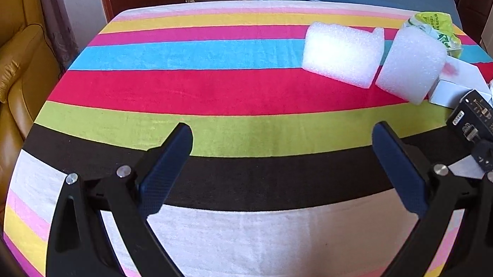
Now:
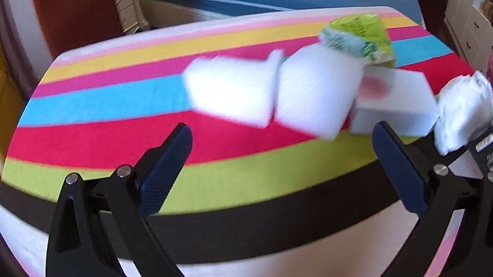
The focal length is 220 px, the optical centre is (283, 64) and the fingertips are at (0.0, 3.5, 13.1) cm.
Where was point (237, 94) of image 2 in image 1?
[355, 55]
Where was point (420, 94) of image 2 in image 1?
[478, 80]
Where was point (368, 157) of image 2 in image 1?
[440, 122]
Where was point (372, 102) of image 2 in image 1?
[448, 77]
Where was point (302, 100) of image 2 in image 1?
[403, 67]
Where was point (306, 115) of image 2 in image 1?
[403, 81]
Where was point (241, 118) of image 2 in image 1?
[350, 78]
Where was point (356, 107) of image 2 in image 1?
[438, 80]
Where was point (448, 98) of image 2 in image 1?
out of view
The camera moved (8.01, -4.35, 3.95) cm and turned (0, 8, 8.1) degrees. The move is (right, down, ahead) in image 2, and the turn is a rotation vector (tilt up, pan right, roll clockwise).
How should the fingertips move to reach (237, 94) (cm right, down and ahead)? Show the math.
Same point in image 1: (355, 55)
Lens distortion: small
Without the rotation = (355, 55) rotated by (0, -8, -8.1) degrees = (320, 48)
Disparity in x = 320 − 237 = 83 px
Pixels from centre = 320 − 283 = 37 px
Depth = (focal length × move right − pixels from centre × move ahead) ÷ disparity = (220 × 8.01 − 37 × 3.95) ÷ 83 = (1762.2 − 146.15) ÷ 83 = 1616.05 ÷ 83 = 19.5 cm
Right of the camera = (x − centre x) × depth ÷ focal length = (237 − 283) × 19.5 ÷ 220 = -4.1 cm
Down from the camera = (y − centre y) × depth ÷ focal length = (94 − 64) × 19.5 ÷ 220 = 2.7 cm
Offset = (right, down, depth) − fingertips = (-4.1, 2.7, 19.5) − (0.0, 3.5, 13.1) = (-4.1, -0.8, 6.4) cm
If I closed now, would that point be between the fingertips? no
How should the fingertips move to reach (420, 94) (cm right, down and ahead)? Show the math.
Same point in image 1: (478, 80)
Lens distortion: too large to triangulate
Estimated depth ≈ 19.0 cm
Right of the camera ≈ 13.9 cm
Down from the camera ≈ 3.1 cm
Offset = (right, down, depth) − fingertips = (13.9, 3.1, 19.0) − (0.0, 3.5, 13.1) = (13.9, -0.4, 5.9) cm
If I closed now, would that point be between the fingertips? no
